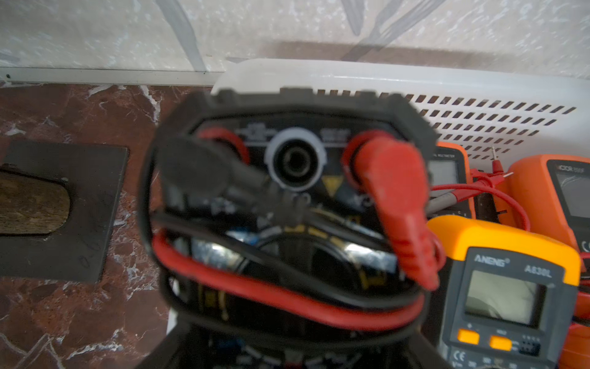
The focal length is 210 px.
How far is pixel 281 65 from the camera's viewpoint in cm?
15.9

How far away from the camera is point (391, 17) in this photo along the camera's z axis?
22.5 centimetres

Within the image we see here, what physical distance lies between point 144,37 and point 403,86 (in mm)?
295

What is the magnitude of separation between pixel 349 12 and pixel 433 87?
0.413 feet

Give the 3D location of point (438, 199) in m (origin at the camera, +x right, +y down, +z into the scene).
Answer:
(0.114, 0.012, 0.162)

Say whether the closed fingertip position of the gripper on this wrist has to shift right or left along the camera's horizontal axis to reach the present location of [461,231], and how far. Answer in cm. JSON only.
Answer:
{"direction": "right", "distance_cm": 8.6}

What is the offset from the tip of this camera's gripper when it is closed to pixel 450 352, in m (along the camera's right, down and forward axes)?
(0.079, 0.029, 0.008)

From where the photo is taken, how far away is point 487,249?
0.342ft

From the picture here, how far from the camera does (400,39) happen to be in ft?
0.818

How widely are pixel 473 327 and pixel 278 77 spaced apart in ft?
0.610

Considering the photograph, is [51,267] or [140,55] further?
[140,55]

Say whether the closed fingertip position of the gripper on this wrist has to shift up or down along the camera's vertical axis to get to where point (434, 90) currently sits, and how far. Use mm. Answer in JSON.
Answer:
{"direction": "up", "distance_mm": 119}

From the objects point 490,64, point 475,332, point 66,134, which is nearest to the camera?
point 475,332

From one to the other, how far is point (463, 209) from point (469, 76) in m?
0.097

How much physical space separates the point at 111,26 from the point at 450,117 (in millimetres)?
373

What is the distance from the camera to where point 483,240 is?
0.341 feet

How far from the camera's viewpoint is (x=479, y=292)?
0.105m

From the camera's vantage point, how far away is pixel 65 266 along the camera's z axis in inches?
8.79

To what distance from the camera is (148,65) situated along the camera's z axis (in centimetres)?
28.9

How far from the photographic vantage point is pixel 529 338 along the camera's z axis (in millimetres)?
106

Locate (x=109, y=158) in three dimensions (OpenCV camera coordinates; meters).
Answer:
(-0.221, -0.028, 0.248)

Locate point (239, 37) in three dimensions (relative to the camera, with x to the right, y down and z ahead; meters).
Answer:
(-0.065, -0.164, 0.248)

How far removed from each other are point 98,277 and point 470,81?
1.281ft

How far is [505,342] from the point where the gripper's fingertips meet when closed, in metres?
0.111

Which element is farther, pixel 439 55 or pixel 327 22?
pixel 439 55

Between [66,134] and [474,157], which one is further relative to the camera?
[66,134]

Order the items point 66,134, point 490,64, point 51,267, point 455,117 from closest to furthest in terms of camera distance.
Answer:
point 455,117 < point 51,267 < point 66,134 < point 490,64
